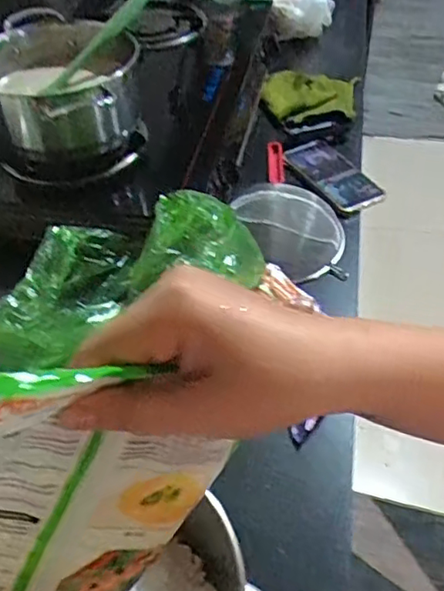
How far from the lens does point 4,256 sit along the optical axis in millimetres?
819

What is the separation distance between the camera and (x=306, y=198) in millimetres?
820

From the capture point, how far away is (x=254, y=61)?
43.87 inches

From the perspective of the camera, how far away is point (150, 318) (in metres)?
0.238

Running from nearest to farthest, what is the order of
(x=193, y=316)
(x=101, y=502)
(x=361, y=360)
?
(x=193, y=316)
(x=361, y=360)
(x=101, y=502)

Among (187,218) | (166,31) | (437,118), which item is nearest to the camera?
(187,218)

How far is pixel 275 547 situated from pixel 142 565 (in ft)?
3.513

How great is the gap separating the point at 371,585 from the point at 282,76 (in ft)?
3.511

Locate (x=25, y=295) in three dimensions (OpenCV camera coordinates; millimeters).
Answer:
(-215, 1, 657)

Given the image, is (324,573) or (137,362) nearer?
(137,362)

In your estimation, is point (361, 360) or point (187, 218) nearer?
point (361, 360)

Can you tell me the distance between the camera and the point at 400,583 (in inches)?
48.88

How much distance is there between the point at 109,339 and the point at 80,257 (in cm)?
51.4

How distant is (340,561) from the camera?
1296mm

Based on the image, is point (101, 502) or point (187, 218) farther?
point (187, 218)

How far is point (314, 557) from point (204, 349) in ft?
3.999

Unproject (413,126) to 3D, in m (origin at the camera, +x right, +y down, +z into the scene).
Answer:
(0.816, -0.720, 2.586)

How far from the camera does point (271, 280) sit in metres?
0.681

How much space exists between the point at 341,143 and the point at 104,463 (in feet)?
2.698

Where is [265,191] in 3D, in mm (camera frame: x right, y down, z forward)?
(60, -144, 837)

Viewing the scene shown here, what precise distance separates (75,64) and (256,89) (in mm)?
386

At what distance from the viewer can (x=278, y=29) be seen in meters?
1.329

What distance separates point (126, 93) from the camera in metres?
0.819
